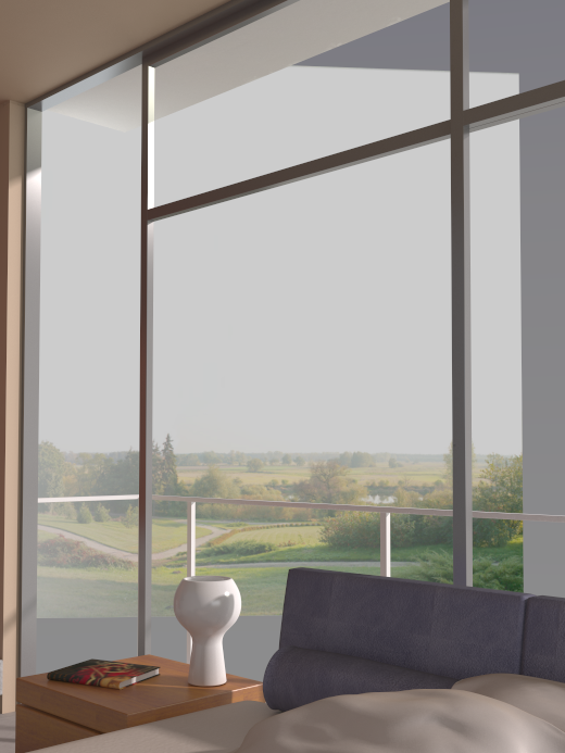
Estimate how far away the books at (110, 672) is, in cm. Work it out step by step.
Edge pixels: (47, 677), (159, 672)
Physical span ≈ 37.7 cm
Apparent span = √((159 - 47)² + (677 - 672)²) = 112 px
Focal length ≈ 960 px
Distance from the camera = focal length · physical span / apparent span = 960 · 37.7 / 112 = 323.1 cm
